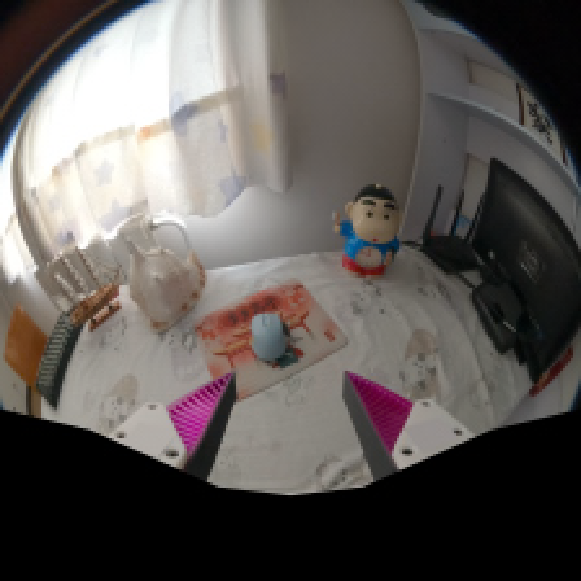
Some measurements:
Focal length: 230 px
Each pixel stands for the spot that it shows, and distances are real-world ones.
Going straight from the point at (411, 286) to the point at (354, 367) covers 27 centimeters.
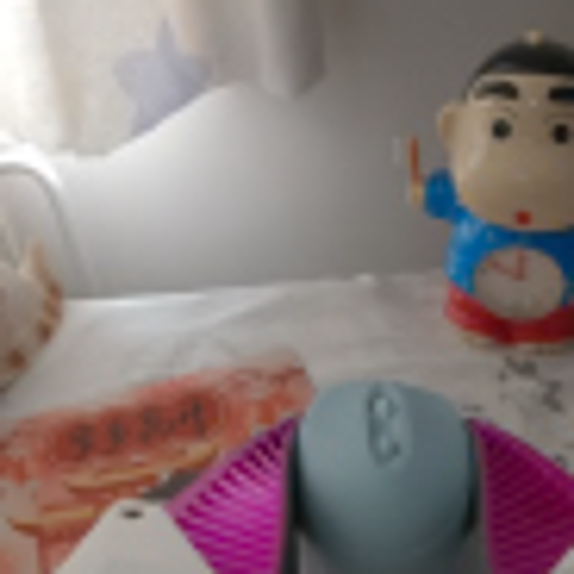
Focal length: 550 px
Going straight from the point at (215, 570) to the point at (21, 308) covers 43 centimeters.
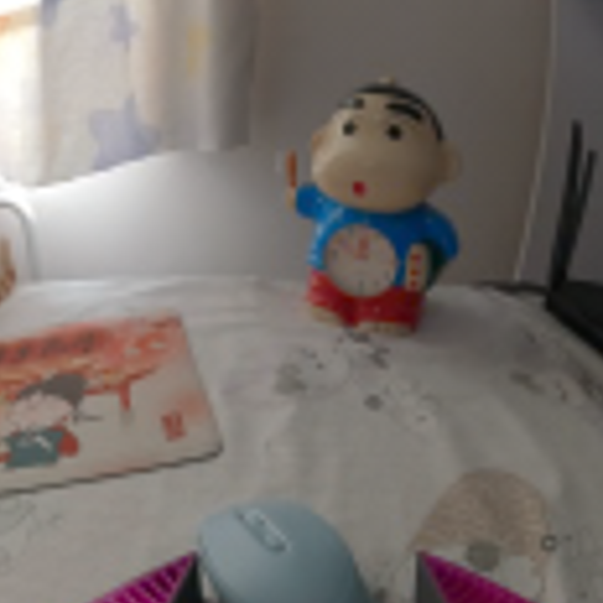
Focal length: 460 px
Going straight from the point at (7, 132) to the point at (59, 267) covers 28 centimeters.
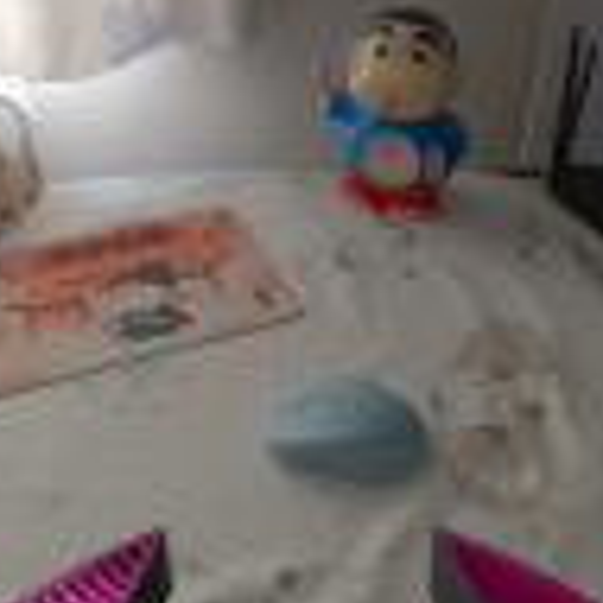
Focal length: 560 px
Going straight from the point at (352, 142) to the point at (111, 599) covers 51 centimeters.
